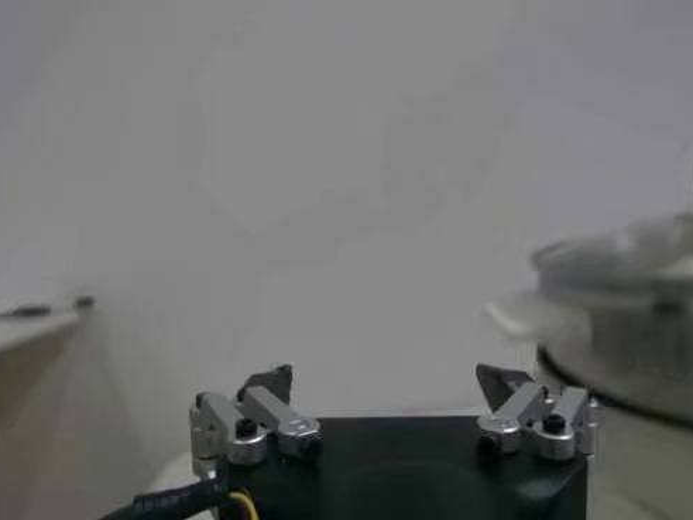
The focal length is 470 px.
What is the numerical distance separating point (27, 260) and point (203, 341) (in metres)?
0.252

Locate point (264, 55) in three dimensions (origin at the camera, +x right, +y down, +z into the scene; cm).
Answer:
(-10.3, -25.6, 58.7)

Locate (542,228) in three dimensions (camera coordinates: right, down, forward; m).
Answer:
(0.253, -0.041, 0.590)

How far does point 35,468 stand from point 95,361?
167mm

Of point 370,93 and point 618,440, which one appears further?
point 370,93

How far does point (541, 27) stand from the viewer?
22.52 inches

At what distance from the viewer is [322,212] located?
0.597 meters

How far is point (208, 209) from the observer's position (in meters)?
0.601

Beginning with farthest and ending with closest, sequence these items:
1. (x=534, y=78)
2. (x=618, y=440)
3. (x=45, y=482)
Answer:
(x=45, y=482) → (x=534, y=78) → (x=618, y=440)

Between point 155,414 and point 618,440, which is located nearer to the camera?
point 618,440

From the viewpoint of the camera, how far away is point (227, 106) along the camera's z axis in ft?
1.944

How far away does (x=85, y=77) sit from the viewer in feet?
1.956

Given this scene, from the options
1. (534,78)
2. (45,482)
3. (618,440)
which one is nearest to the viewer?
(618,440)

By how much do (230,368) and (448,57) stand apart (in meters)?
0.485

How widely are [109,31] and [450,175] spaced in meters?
0.468

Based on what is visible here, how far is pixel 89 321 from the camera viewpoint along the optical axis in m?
0.613

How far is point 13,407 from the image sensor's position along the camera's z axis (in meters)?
0.620

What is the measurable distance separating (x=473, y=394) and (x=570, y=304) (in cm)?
38.3

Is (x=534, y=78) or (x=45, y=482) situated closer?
(x=534, y=78)

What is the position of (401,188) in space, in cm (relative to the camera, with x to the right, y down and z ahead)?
(7.1, -9.1, 59.2)

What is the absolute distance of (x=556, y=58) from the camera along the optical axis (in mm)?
574

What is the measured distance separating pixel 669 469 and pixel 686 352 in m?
0.063

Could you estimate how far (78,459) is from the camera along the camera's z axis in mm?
621
